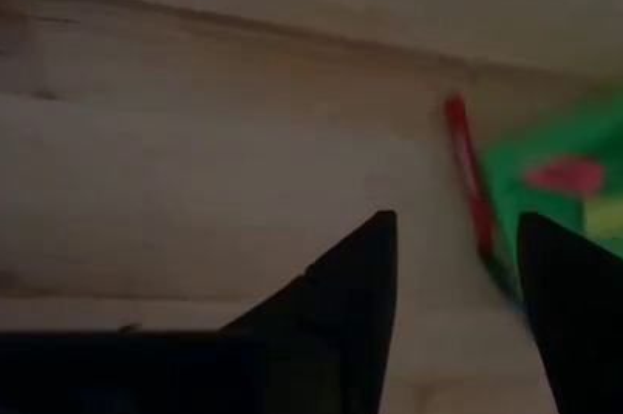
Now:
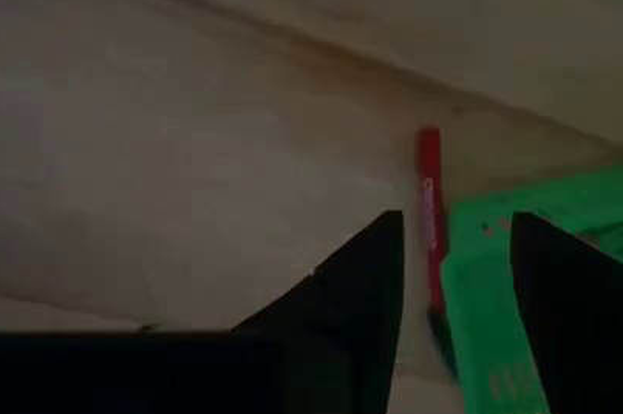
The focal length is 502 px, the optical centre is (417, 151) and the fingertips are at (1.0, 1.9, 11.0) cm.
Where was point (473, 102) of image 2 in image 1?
[484, 68]
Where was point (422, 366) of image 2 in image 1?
[480, 297]
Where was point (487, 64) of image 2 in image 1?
[489, 35]
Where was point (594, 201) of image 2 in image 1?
[591, 122]
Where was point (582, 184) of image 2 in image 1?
[578, 116]
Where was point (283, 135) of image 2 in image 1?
[341, 123]
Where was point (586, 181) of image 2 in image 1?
[581, 113]
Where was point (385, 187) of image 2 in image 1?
[426, 151]
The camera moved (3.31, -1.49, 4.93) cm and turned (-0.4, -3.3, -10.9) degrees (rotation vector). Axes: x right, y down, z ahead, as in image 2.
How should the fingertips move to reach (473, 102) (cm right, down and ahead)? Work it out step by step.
Same point in image 1: (484, 68)
Lens distortion: small
Without the rotation = (484, 68) rotated by (0.4, 3.3, 10.9) degrees = (529, 81)
Parallax in x = 529 − 473 = 56 px
Pixels from centre = 529 − 417 = 112 px
Depth = (focal length × move right − pixels from centre × move ahead) ÷ parallax = (502 × 3.31 − 112 × 4.93) ÷ 56 = (1661.62 − 552.16) ÷ 56 = 1109.46 ÷ 56 = 19.8 cm
Right of the camera = (x − centre x) × depth ÷ focal length = (473 − 417) × 19.8 ÷ 502 = 2.2 cm
Down from the camera = (y − centre y) × depth ÷ focal length = (102 − 151) × 19.8 ÷ 502 = -1.9 cm
Offset = (right, down, depth) − fingertips = (2.2, -1.9, 19.8) − (1.0, 1.9, 11.0) = (1.2, -3.8, 8.8) cm
Is that point where the fingertips would close? no
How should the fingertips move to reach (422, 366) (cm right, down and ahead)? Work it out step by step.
Same point in image 1: (480, 297)
Lens distortion: small
Without the rotation = (480, 297) rotated by (0.4, 3.3, 10.9) degrees = (481, 306)
Parallax in y = 306 − 366 = -60 px
Pixels from centre = 306 − 151 = 155 px
Depth = (focal length × move down − pixels from centre × move ahead) ÷ parallax = (502 × (-1.49) − 155 × 4.93) ÷ (-60) = (-747.98 − 764.15) ÷ (-60) = -1512.13 ÷ (-60) = 25.2 cm
Right of the camera = (x − centre x) × depth ÷ focal length = (422 − 417) × 25.2 ÷ 502 = 0.3 cm
Down from the camera = (y − centre y) × depth ÷ focal length = (366 − 151) × 25.2 ÷ 502 = 10.8 cm
Offset = (right, down, depth) − fingertips = (0.3, 10.8, 25.2) − (1.0, 1.9, 11.0) = (-0.7, 8.9, 14.2) cm
Is that point where the fingertips would close? no
